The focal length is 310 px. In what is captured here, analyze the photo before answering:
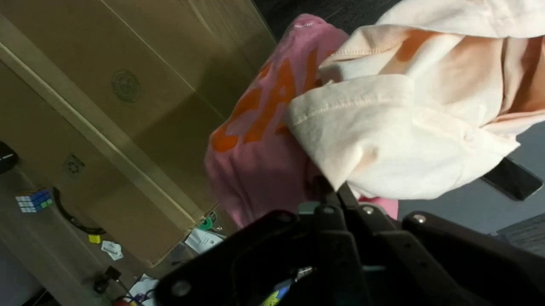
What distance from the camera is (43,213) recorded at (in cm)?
100.4

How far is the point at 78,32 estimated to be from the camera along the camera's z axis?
0.46m

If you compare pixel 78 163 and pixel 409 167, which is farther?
pixel 78 163

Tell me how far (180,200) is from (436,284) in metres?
0.51

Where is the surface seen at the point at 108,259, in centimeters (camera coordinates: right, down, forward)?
(-54.0, 34.3, 102.2)

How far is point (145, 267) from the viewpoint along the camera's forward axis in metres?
1.01

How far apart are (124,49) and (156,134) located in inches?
5.24

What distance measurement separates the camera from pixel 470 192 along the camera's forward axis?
0.80m

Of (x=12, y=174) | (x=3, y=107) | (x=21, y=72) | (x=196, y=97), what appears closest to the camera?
(x=196, y=97)

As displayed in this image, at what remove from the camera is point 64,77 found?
19.57 inches

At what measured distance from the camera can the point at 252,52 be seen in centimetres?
68.5

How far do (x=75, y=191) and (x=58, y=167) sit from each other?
54 mm

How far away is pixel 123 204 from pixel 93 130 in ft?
0.47

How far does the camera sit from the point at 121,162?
0.54 meters

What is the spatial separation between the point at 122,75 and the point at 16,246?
1014 millimetres

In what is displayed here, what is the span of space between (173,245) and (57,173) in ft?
0.83

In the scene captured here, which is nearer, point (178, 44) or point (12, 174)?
point (178, 44)

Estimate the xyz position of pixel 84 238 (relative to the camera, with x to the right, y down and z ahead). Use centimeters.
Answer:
(-61.0, 27.3, 100.9)

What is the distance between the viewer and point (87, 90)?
49.7 centimetres

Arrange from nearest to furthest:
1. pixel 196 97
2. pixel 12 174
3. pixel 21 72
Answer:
pixel 196 97 < pixel 21 72 < pixel 12 174

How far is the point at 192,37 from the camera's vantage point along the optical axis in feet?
1.96

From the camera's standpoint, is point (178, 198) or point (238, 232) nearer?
point (238, 232)

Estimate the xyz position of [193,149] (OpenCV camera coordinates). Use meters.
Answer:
(-0.129, -0.007, 0.497)
